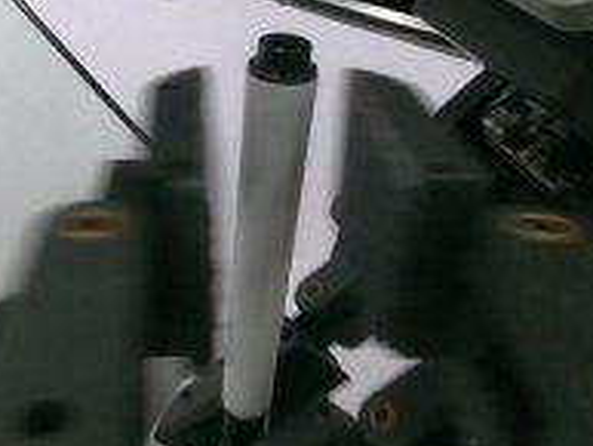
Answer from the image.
From the viewpoint of this photo, the white marker at (x=259, y=238) is 0.106 meters away.
From the viewpoint of this photo, the point at (x=397, y=309) is 0.089 meters away.
From the viewpoint of this photo, the point at (x=336, y=324) is 0.160 meters away.
From the viewpoint of this photo, the point at (x=327, y=413) is 0.139 meters away.
From the viewpoint of this photo, the point at (x=75, y=198) is 0.213 meters away.
From the viewpoint of this photo, the point at (x=10, y=272) is 0.193 meters away.
Checking the point at (x=308, y=13) against the point at (x=404, y=429), the one with less depth is the point at (x=404, y=429).
Taking depth into account, the white marker at (x=259, y=238) and the point at (x=336, y=324) are 0.059 meters apart.
